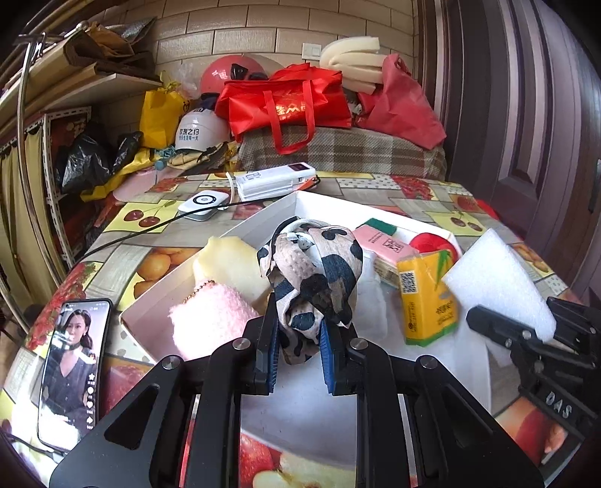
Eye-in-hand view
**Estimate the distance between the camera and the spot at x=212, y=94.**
25.0 inches

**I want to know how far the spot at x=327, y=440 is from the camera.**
4.1 inches

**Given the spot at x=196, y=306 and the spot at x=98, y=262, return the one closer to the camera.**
The spot at x=196, y=306

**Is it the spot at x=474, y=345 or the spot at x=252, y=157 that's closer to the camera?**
The spot at x=474, y=345

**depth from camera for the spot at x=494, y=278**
4.1 inches

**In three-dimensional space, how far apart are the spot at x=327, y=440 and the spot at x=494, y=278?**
5.7 inches

